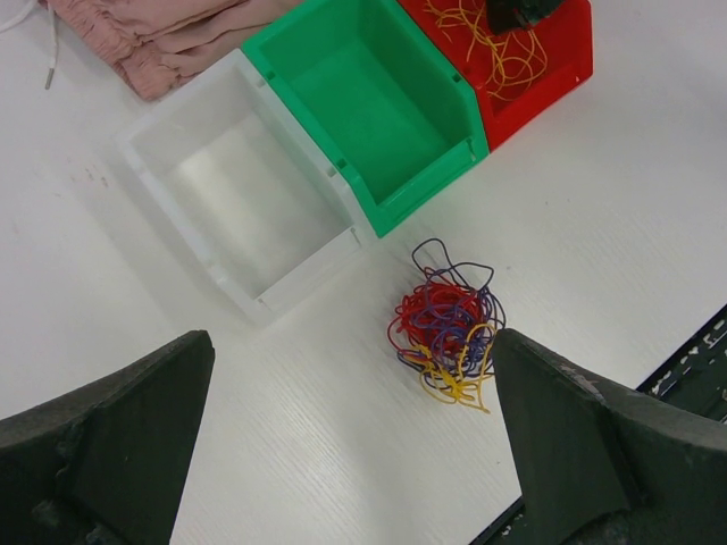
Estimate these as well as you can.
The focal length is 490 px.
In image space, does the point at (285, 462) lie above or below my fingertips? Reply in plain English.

In the photo, the point at (285, 462) is below the fingertips.

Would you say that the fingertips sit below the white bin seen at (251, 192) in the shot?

Yes.

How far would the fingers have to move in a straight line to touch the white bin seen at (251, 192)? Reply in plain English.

Measured from the fingertips, the white bin seen at (251, 192) is 31.9 cm away.

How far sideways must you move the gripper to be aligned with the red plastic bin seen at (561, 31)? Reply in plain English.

The side offset from the fingertips to the red plastic bin seen at (561, 31) works out to 17.7 cm right.

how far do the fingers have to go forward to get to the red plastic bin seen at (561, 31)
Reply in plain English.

The forward offset of the red plastic bin seen at (561, 31) from the gripper's fingertips along the approach axis is 33.9 cm.

